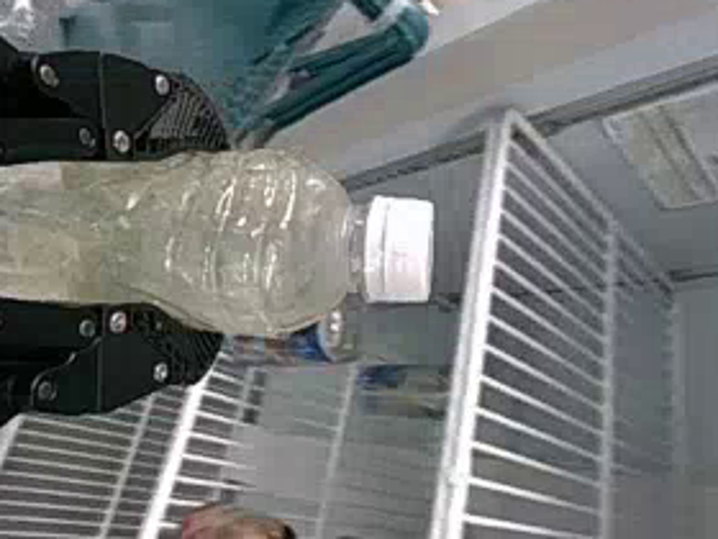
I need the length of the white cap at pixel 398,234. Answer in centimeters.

3.0

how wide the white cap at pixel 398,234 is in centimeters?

2.0

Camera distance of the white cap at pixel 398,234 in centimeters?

16.2

